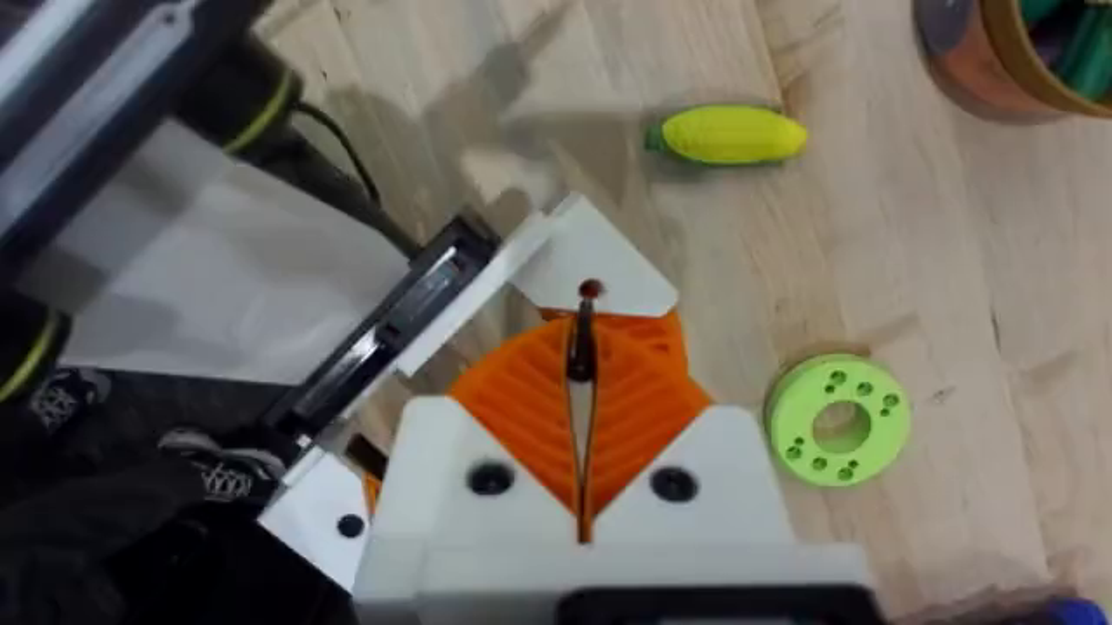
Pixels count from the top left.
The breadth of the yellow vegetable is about 3.3 centimetres.
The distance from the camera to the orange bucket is 26.6 centimetres.
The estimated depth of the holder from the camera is 29.3 centimetres.
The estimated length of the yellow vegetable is 9.0 centimetres.
